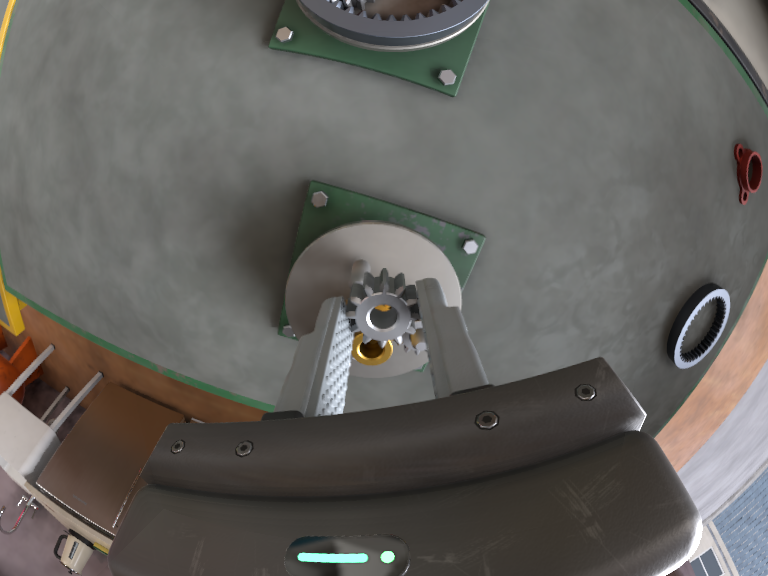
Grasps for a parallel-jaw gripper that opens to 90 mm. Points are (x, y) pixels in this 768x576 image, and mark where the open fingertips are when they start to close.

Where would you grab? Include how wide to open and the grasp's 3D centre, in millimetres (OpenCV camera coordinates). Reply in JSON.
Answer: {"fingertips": [[668, 367], [684, 346]], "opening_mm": 37, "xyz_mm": [401, 95, 314]}

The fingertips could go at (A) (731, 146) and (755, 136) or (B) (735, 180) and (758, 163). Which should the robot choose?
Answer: B

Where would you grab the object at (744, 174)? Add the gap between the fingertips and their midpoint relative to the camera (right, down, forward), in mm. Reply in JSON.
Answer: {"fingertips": [[744, 140], [747, 207]], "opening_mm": 88, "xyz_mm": [448, -139, 201]}

